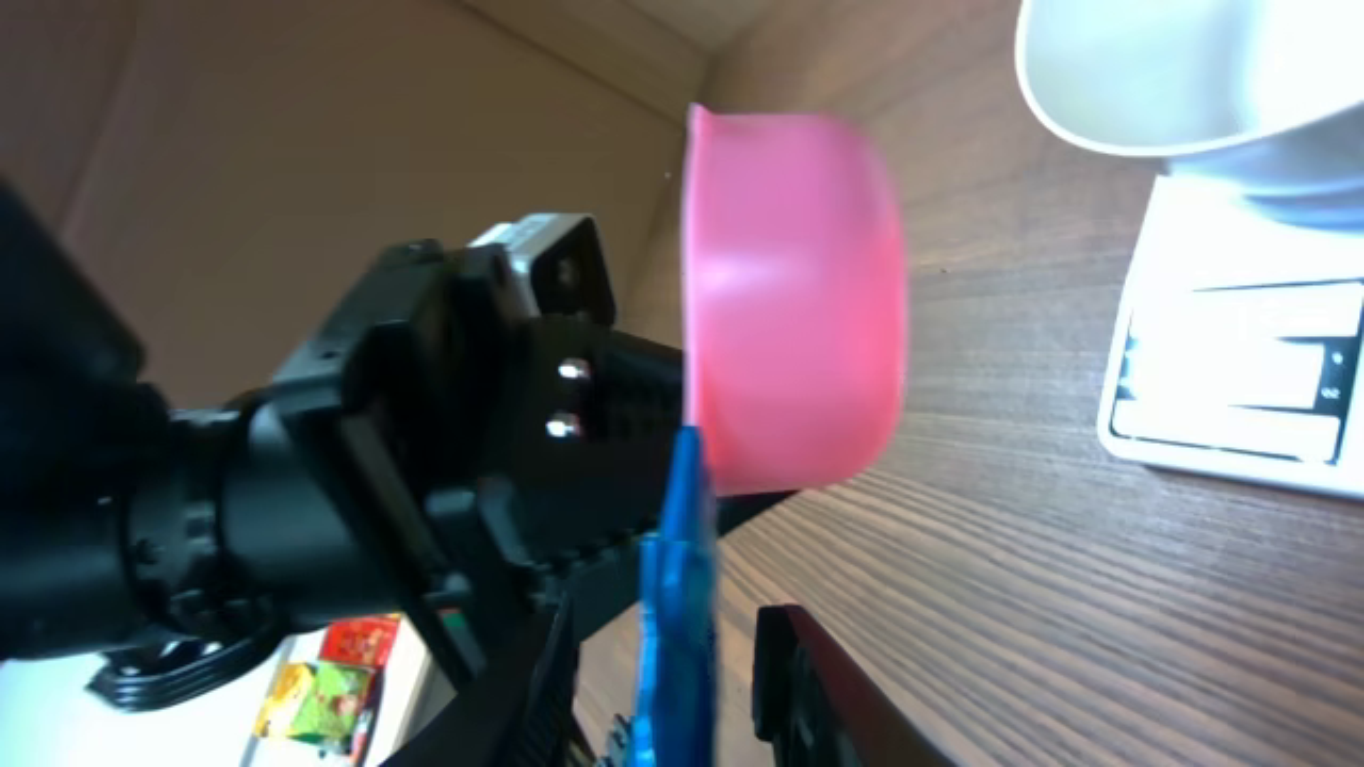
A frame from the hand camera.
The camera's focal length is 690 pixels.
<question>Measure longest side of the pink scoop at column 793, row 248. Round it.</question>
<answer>~0.07 m.</answer>
